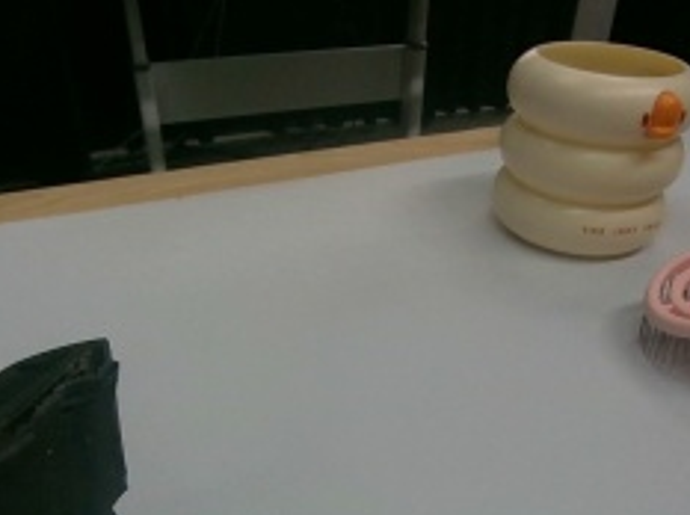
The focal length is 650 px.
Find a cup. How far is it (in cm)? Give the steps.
Location: (605, 99)
Edges: (503, 135), (681, 161)
Apparent span = √((681 - 503)² + (161 - 135)²) = 180 px
Real span ≈ 9.6 cm
Depth = focal length · real span / apparent span = 650 · 9.6 / 180 = 34.7 cm
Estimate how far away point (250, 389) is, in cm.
26.8
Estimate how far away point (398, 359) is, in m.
0.29
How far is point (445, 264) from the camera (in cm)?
35.8
